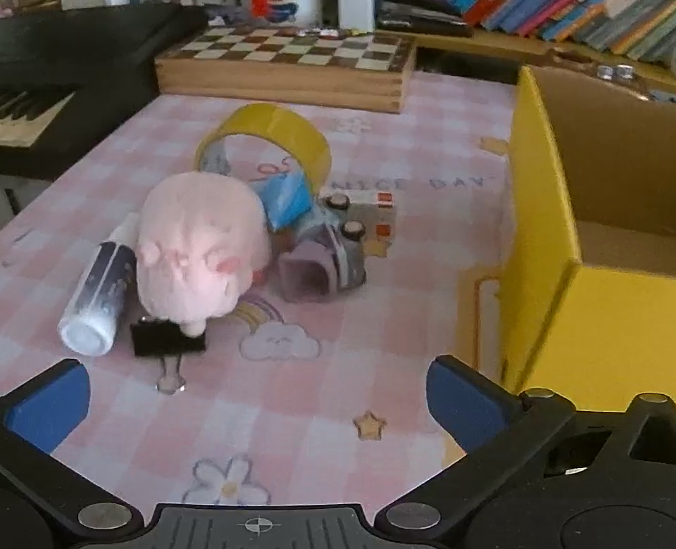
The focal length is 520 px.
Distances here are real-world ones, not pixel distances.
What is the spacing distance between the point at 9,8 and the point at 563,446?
1.169m

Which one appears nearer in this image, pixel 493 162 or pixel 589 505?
pixel 589 505

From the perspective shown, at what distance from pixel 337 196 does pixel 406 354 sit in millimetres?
109

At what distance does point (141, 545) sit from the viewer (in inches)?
2.00

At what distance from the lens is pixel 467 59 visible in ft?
2.157

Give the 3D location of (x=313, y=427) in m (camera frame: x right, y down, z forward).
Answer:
(-0.011, 0.078, 0.259)

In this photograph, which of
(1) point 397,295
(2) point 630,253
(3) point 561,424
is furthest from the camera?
(2) point 630,253

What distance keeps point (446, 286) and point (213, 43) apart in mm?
437

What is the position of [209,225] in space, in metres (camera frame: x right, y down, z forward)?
(-0.065, -0.025, 0.262)

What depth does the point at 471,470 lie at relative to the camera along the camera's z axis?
0.071 m

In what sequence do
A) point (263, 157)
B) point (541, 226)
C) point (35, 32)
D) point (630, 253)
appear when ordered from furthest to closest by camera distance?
point (35, 32) → point (263, 157) → point (630, 253) → point (541, 226)

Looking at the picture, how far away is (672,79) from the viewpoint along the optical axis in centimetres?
58.3

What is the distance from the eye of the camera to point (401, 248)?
367 millimetres

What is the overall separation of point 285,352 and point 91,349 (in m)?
0.112

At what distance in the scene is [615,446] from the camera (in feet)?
0.232

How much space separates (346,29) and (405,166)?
0.891 feet

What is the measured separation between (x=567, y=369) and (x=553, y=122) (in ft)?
0.696

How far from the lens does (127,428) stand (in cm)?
25.0

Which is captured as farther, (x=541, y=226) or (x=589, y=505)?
(x=541, y=226)

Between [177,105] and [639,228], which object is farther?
[177,105]

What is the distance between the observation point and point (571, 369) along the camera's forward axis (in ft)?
0.678

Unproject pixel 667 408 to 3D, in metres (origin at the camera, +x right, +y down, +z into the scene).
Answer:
(0.060, 0.025, 0.079)

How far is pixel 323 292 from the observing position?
0.320 metres
